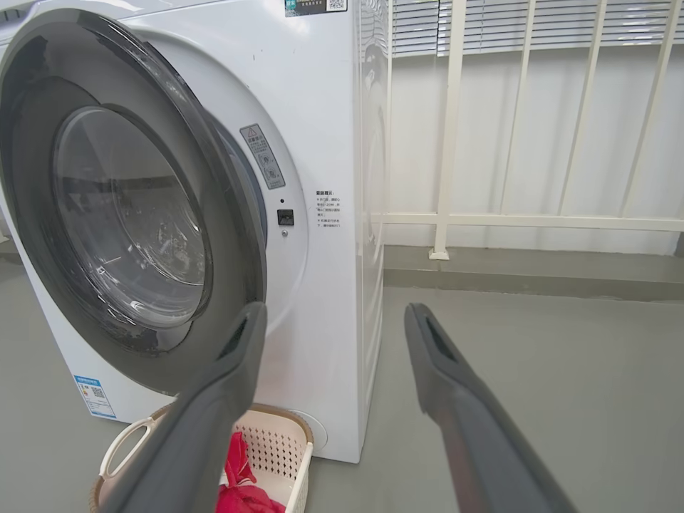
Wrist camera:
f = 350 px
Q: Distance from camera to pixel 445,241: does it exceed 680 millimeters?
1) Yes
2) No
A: 1) Yes
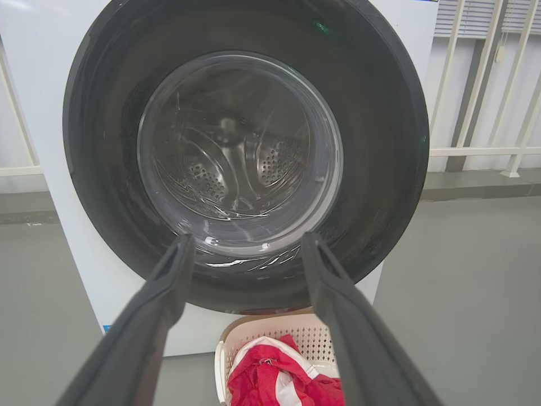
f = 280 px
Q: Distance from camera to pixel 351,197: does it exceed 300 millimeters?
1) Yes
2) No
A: 1) Yes
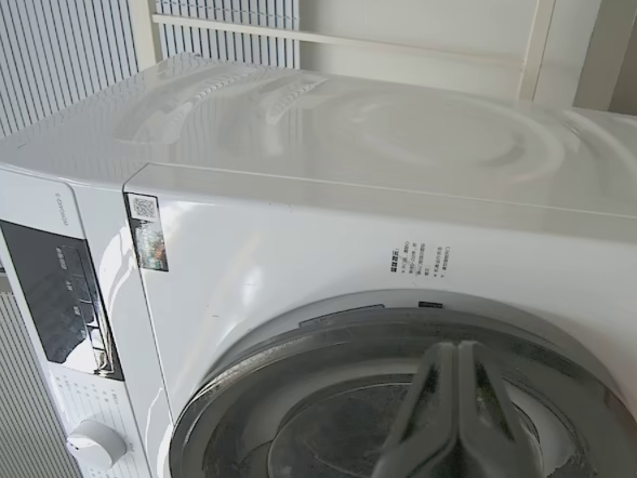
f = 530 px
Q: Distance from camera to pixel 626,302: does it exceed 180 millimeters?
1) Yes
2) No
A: 1) Yes
